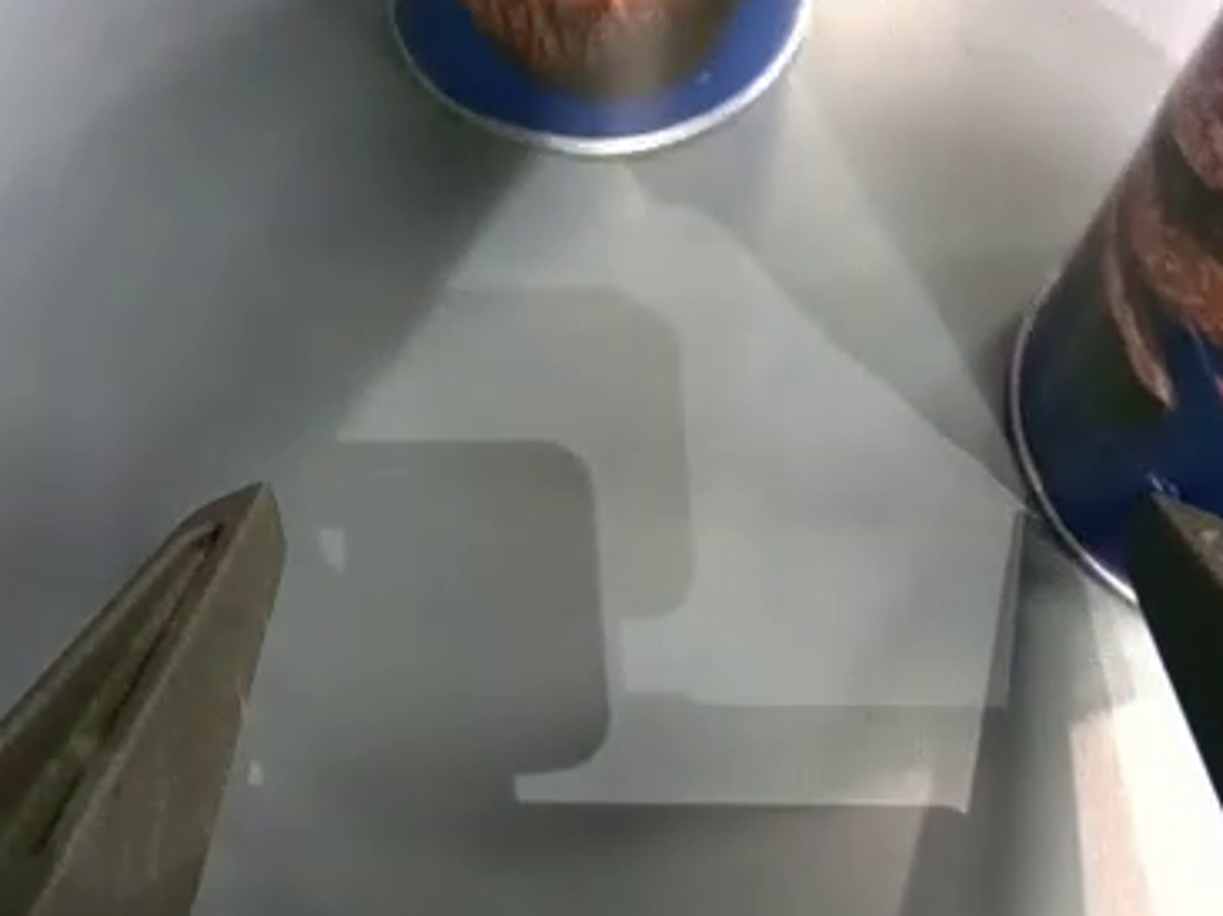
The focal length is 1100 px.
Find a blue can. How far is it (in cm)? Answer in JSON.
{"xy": [599, 55], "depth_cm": 15.1}
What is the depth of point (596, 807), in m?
0.142
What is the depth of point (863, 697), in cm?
14.5
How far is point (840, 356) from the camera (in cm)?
16.1
